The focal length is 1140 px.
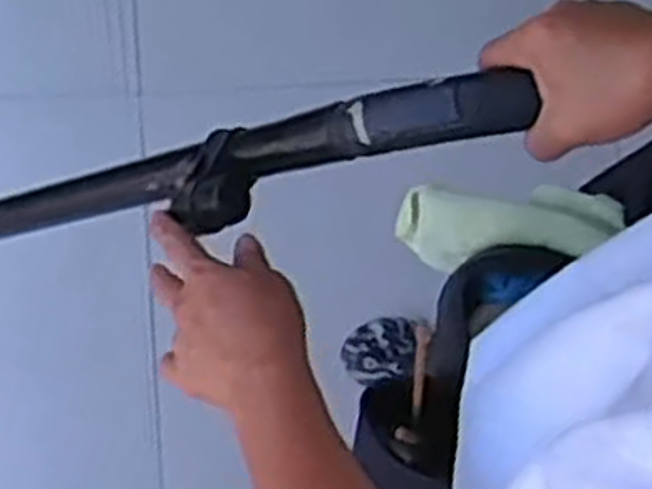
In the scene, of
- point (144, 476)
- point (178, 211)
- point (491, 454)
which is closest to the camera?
point (491, 454)

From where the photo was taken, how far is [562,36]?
22.45 inches

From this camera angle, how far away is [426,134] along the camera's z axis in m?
0.605

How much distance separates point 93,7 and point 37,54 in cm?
10.0

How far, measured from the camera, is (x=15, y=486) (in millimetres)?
1322

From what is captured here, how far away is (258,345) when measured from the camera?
0.569m

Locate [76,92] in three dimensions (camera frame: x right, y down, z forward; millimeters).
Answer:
(-314, -191, 1422)

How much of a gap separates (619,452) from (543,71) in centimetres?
27.9

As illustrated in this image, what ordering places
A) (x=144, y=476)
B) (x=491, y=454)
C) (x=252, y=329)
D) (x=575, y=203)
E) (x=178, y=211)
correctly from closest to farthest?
(x=491, y=454), (x=252, y=329), (x=178, y=211), (x=575, y=203), (x=144, y=476)

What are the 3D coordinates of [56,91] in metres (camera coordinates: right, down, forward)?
(-0.338, -0.192, 1.415)

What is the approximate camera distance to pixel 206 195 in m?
0.669

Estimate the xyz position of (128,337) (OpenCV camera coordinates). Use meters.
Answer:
(-0.234, 0.110, 1.332)

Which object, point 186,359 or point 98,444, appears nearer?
point 186,359

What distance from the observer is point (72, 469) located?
133.2 cm

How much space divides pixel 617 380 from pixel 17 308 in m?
1.035

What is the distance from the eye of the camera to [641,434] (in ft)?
1.122

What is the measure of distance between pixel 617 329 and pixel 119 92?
111.8 centimetres

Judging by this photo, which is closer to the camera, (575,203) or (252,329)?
(252,329)

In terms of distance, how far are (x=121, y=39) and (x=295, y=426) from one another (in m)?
1.037

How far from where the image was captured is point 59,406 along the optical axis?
4.391 feet

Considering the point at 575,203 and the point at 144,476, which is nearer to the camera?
the point at 575,203

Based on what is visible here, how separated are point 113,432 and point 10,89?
445mm

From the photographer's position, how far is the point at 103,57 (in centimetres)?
144.9
